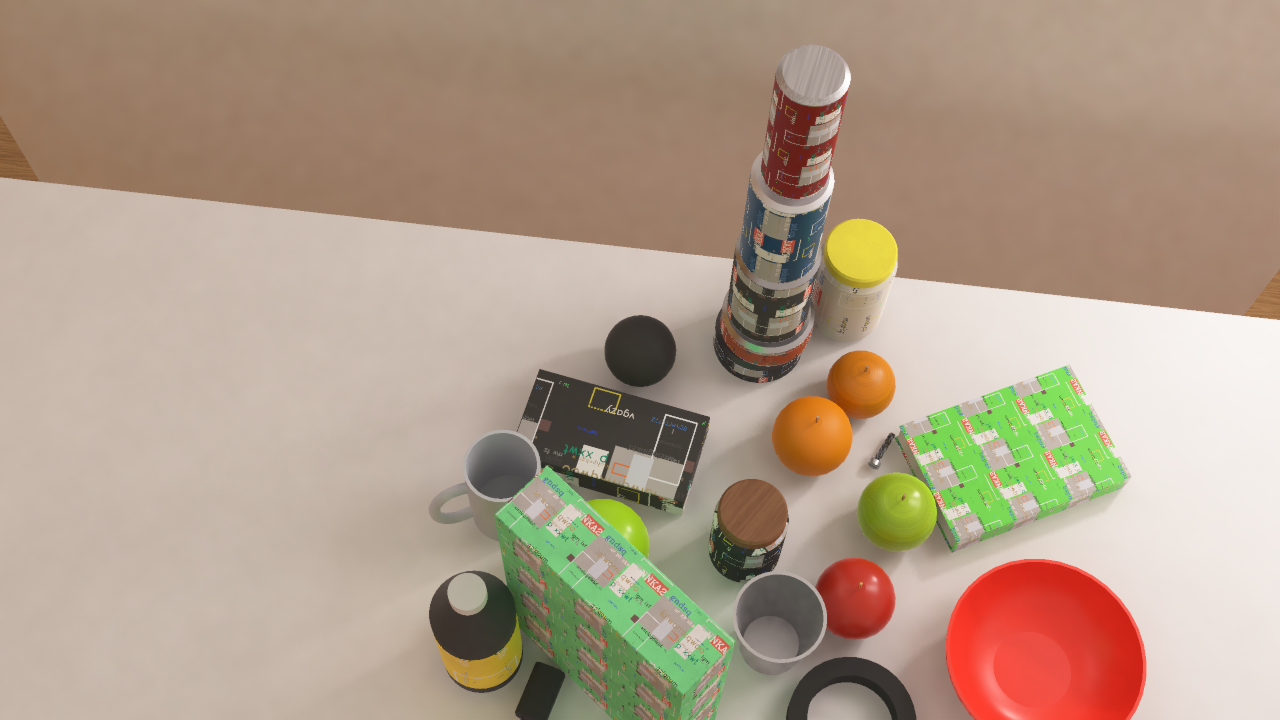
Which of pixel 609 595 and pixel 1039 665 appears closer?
pixel 609 595

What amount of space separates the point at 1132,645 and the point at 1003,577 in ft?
0.394

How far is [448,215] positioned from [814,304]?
1.992ft

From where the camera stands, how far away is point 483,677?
52.76 inches

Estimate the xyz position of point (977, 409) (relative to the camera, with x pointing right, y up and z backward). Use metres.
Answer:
(0.310, -0.045, -1.480)

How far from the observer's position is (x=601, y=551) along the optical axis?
115.4 cm

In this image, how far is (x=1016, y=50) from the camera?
154.3 centimetres

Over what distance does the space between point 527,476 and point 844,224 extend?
0.365 meters

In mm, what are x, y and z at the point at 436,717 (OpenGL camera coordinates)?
(-174, -305, -1376)

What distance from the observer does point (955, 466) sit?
145.5cm

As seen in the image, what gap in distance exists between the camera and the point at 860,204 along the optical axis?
1.823 meters

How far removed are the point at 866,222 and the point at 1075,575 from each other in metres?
0.360

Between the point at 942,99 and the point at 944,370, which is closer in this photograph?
the point at 944,370

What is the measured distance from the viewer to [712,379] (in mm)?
1518

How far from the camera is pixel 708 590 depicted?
142.9 cm

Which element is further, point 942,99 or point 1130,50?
point 942,99

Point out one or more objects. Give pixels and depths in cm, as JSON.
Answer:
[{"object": "ball", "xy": [640, 351], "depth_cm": 145.9}, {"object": "cup", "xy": [778, 621], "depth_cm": 141.4}]

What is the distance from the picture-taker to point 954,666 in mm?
1374
